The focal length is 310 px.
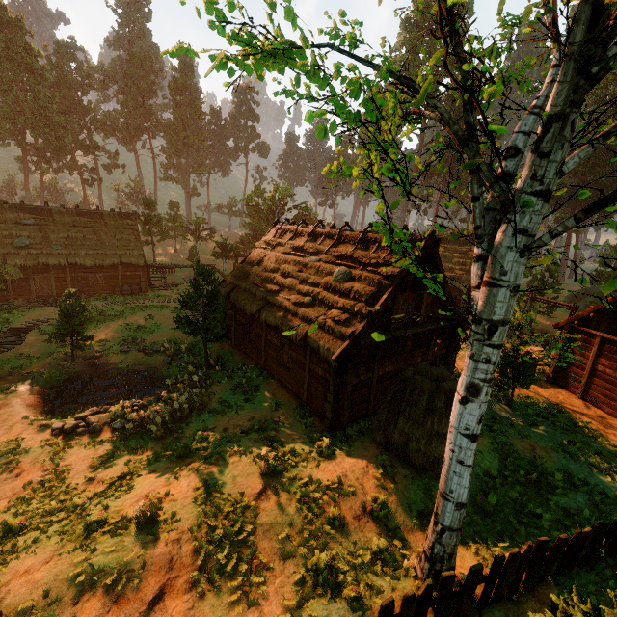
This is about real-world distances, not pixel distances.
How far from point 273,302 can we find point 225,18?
41.8ft

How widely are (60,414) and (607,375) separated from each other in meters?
26.8

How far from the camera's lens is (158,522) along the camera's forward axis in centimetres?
732

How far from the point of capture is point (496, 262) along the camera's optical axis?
199 inches

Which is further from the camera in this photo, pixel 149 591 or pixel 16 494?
pixel 16 494

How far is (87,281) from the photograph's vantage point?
29000 mm

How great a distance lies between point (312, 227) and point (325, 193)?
179ft

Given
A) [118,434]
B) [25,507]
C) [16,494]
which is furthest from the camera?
[118,434]

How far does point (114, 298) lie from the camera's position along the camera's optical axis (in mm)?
28734

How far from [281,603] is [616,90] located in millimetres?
72859

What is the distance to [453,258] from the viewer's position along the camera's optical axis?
31.8 meters

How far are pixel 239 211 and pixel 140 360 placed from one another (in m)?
53.8

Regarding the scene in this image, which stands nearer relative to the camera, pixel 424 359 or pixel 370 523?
pixel 370 523

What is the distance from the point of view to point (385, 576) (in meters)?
6.66

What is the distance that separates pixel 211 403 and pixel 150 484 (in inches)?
234

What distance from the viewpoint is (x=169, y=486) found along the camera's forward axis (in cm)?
863

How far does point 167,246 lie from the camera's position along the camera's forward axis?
187ft

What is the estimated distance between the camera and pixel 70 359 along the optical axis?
18562 millimetres

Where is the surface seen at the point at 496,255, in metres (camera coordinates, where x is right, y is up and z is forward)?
(3.08, 0.86, 5.04)

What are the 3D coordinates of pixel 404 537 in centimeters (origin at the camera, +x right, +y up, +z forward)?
(242, -577, 778)

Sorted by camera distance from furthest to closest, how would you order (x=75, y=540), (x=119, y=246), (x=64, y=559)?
(x=119, y=246)
(x=75, y=540)
(x=64, y=559)

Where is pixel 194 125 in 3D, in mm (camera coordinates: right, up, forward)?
(-23862, 38159, 64438)

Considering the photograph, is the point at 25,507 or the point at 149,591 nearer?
the point at 149,591
